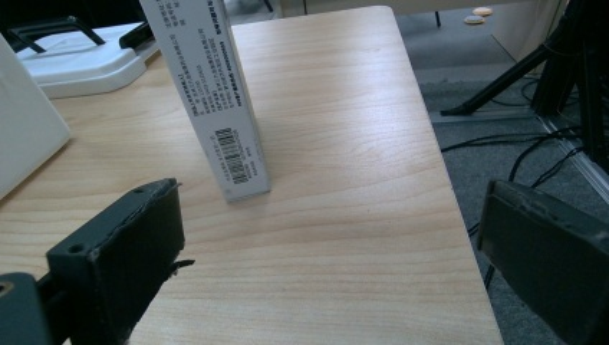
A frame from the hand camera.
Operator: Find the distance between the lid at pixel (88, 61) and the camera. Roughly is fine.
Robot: 36cm
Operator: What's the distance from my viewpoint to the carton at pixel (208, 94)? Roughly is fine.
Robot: 14cm
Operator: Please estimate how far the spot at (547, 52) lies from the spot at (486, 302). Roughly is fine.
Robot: 126cm
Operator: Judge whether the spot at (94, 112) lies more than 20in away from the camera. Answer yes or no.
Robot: No
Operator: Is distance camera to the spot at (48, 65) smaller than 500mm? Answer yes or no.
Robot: Yes
